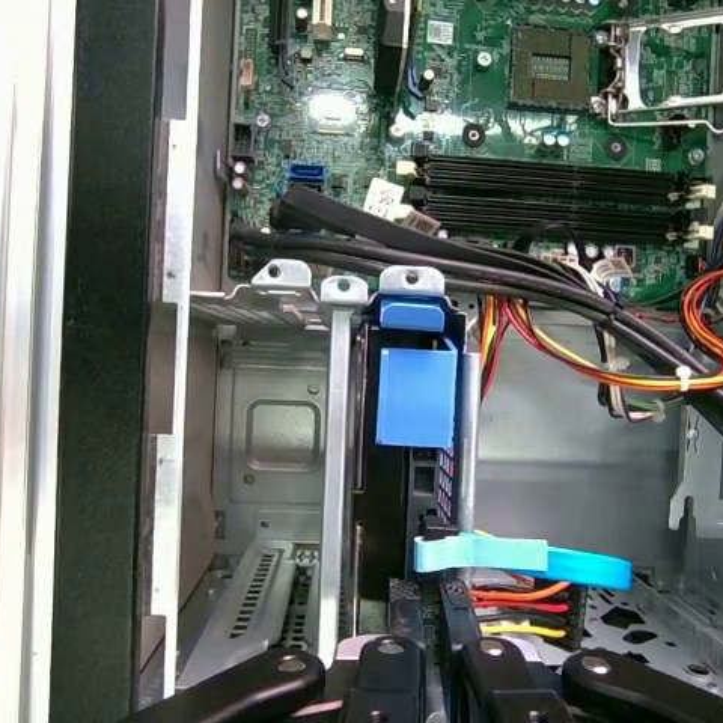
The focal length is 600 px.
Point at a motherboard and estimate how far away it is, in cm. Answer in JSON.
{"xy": [457, 101], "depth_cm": 30.1}
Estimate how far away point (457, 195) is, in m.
0.296
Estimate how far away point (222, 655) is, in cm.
18.8
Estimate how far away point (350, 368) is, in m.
0.166
